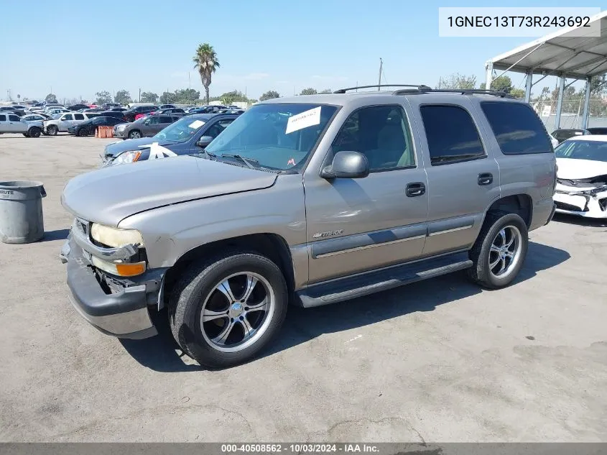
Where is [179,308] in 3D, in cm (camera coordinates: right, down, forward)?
(-83, 54, 324)

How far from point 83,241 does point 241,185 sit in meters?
1.17

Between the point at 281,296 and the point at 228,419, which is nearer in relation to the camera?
the point at 228,419

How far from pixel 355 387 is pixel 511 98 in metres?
3.74

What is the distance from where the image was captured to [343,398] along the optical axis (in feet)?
10.5

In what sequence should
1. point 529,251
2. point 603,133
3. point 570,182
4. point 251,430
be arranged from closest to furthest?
point 251,430 → point 529,251 → point 570,182 → point 603,133

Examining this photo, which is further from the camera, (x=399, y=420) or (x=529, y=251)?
(x=529, y=251)

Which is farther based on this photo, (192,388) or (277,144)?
(277,144)

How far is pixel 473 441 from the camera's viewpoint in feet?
9.27

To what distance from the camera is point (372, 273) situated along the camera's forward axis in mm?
4191

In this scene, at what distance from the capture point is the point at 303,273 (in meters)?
3.71

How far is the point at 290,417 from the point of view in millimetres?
3000

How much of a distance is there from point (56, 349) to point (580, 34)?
52.9 feet

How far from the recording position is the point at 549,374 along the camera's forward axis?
11.7 feet

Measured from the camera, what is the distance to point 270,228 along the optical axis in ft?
11.3

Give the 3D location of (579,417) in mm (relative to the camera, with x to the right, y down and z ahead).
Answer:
(1744, 1203, 3061)

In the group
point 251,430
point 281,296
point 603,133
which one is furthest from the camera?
point 603,133

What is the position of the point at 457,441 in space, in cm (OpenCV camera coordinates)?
(90, 125, 282)

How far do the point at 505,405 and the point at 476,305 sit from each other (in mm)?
1685

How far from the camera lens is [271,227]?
344cm

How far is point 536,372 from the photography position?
3.59m

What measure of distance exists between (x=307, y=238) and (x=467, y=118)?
7.41ft

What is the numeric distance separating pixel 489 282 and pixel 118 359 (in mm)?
3666
